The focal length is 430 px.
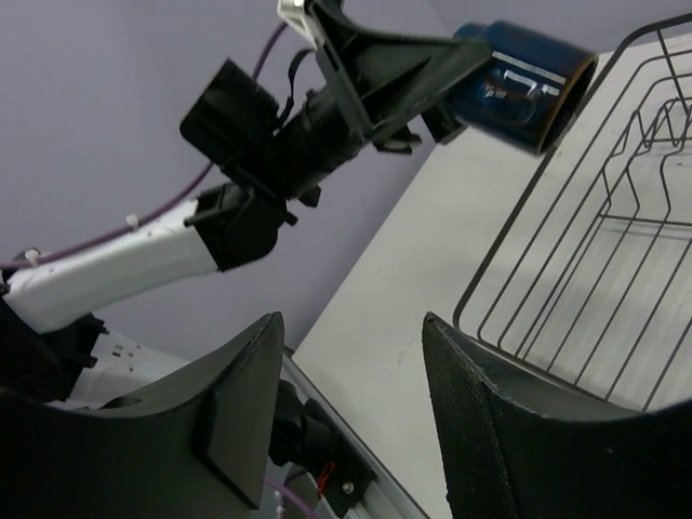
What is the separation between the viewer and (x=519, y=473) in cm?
7.0

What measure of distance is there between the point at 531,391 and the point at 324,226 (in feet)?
2.544

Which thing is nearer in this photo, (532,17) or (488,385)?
(488,385)

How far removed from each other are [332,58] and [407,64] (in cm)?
4.9

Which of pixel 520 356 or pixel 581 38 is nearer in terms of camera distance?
pixel 520 356

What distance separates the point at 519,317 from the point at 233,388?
1.542 feet

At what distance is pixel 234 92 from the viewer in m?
0.315

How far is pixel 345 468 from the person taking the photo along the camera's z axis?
21.54 inches

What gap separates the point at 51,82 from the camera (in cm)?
59.7

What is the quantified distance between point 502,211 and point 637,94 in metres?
0.229

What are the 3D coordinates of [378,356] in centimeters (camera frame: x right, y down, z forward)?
(3.7, 13.6, 64.5)

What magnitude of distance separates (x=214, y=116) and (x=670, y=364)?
430 millimetres

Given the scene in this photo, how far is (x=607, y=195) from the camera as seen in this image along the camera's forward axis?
0.506m

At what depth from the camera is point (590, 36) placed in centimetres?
70.5

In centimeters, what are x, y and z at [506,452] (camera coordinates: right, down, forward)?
(2.7, 3.3, 7.4)

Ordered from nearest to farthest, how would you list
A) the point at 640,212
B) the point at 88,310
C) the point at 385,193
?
the point at 88,310
the point at 640,212
the point at 385,193

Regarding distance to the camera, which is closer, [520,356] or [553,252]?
[520,356]

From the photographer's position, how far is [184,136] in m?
0.334

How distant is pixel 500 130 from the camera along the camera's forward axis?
0.245m

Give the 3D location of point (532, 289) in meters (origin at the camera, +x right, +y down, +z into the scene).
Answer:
(0.214, 0.028, 0.510)

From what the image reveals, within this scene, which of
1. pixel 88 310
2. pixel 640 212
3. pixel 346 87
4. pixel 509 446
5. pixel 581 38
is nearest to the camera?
pixel 509 446

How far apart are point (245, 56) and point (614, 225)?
0.612 metres

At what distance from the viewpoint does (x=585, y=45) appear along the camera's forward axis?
2.378ft
